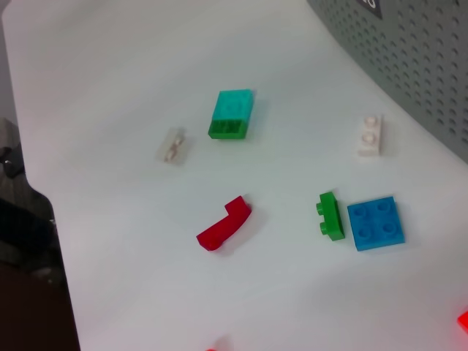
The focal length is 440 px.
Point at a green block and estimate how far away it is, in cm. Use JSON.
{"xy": [327, 208], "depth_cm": 31.8}
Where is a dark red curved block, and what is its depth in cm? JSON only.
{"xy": [218, 233], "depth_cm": 34.5}
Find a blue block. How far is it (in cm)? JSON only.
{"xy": [376, 226], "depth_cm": 30.2}
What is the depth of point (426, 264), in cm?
28.8
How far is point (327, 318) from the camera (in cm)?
29.6
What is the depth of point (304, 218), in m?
0.337
